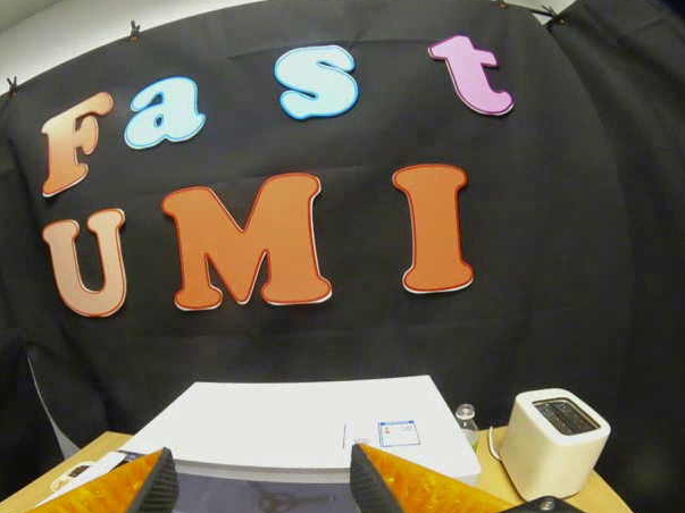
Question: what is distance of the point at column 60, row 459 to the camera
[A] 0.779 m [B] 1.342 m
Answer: A

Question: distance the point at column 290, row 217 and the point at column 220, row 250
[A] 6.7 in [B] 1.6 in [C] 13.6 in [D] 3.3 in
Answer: A

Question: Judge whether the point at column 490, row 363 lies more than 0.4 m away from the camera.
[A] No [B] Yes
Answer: B

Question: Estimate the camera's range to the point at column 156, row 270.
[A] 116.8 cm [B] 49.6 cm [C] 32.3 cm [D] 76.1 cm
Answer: D

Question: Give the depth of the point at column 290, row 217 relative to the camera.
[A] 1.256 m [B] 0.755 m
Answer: B

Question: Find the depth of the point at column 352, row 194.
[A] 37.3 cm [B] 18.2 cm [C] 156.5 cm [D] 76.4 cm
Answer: D

